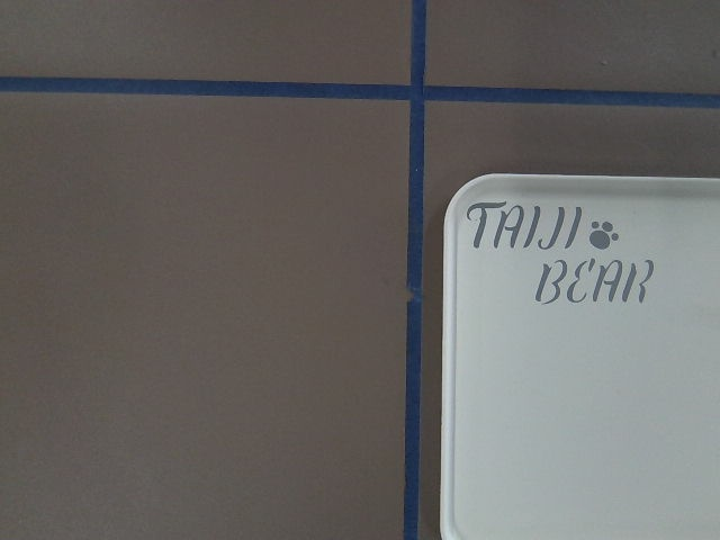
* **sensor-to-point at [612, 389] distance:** 35.8 cm
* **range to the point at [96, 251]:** 34.9 cm
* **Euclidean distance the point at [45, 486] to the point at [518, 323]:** 33.8 cm
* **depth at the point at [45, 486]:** 35.1 cm
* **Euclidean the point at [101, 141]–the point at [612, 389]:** 38.4 cm
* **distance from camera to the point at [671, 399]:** 36.0 cm
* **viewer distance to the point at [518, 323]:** 35.6 cm
